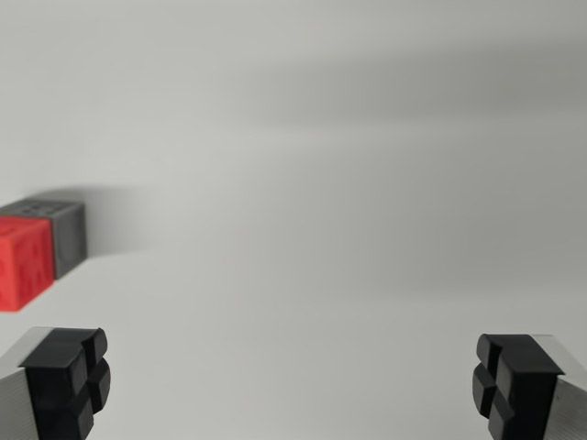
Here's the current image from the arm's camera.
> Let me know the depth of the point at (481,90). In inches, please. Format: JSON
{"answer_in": 15.0}
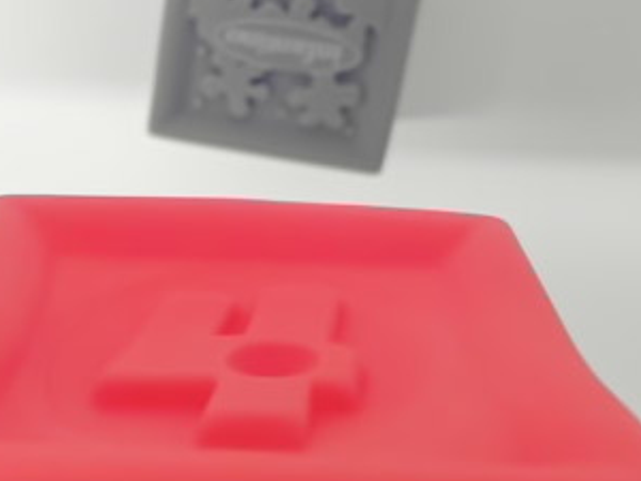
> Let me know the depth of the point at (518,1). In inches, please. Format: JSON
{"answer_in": 11.2}
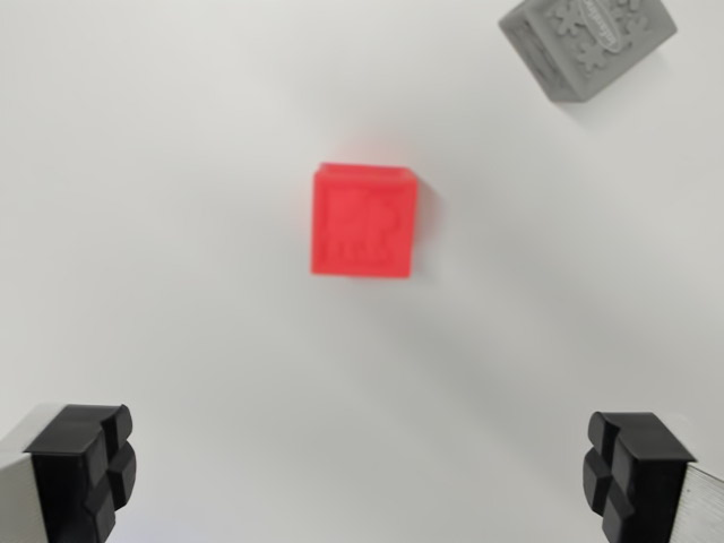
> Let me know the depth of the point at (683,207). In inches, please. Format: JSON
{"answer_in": 13.6}
